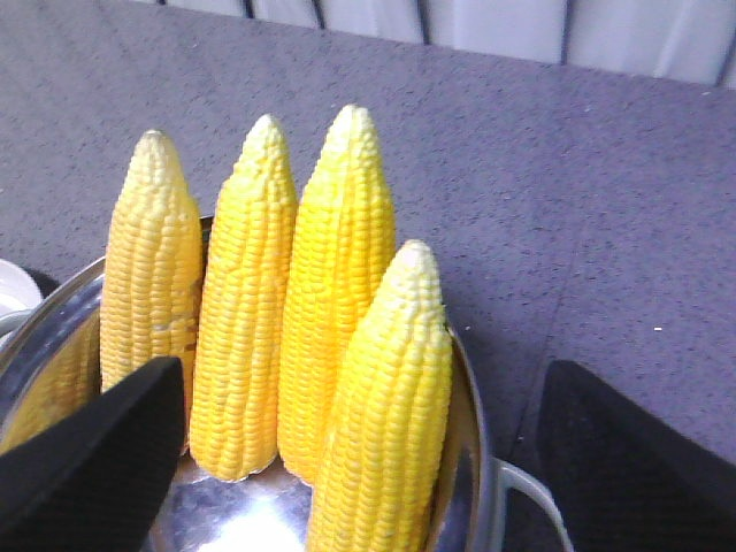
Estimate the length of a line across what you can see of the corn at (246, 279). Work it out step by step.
True size ≈ 17.7 cm
Opposite edges: (229, 480), (260, 119)
Size in the image = √((260 − 229)² + (480 − 119)²) = 362 px
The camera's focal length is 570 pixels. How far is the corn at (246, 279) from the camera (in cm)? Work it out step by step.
Depth = focal length × true size / size in the image = 570 × 17.7 / 362 = 27.9 cm
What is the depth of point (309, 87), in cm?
55.6
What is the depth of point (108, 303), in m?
0.265
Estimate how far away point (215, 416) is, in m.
0.274
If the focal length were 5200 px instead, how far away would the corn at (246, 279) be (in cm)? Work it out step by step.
Depth = focal length × true size / size in the image = 5200 × 17.7 / 362 = 254.3 cm
